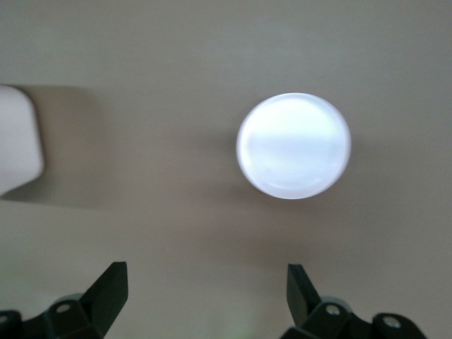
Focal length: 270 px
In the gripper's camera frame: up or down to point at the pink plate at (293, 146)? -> Up
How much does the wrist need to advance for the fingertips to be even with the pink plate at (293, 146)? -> 32.2 centimeters
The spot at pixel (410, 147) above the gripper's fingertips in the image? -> Yes
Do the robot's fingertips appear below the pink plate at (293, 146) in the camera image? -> Yes
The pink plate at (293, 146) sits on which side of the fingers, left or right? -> Right
